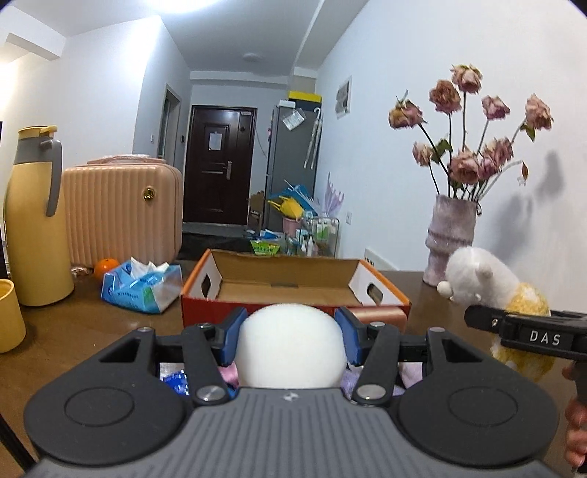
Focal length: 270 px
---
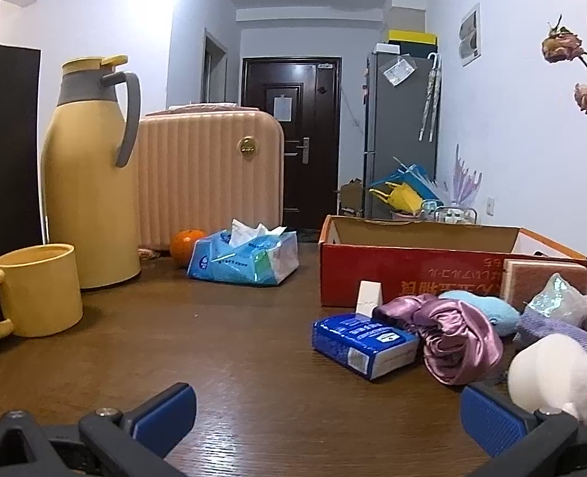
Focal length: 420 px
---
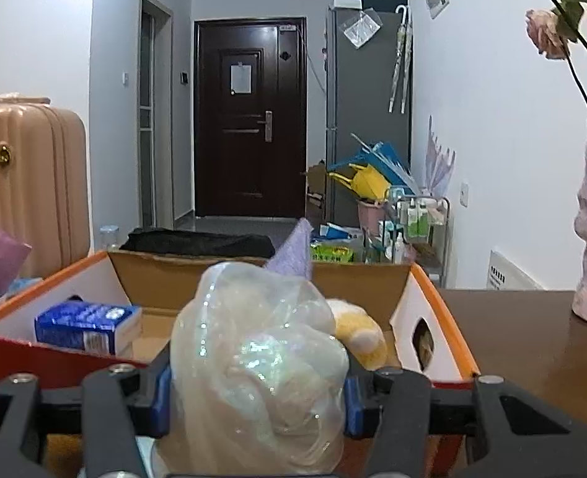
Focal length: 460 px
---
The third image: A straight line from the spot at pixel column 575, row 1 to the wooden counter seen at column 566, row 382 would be 0.3 m long.
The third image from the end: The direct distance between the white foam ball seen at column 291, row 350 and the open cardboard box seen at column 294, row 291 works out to 0.5 m.
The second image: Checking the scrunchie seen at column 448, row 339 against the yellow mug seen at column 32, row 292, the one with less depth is the scrunchie.
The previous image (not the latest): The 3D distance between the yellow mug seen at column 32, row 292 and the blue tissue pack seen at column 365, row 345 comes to 0.3 m.
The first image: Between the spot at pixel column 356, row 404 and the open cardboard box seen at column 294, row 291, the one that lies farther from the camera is the open cardboard box seen at column 294, row 291.
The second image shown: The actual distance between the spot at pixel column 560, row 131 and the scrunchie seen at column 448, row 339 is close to 1.4 m.
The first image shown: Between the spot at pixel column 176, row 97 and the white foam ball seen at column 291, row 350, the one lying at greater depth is the spot at pixel column 176, row 97.
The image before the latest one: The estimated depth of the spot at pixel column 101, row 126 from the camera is 0.5 m.
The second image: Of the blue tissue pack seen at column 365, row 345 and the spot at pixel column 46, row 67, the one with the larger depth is the spot at pixel column 46, row 67.
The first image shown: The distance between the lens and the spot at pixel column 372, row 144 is 1.6 m.
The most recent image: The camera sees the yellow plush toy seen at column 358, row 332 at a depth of 0.3 m.
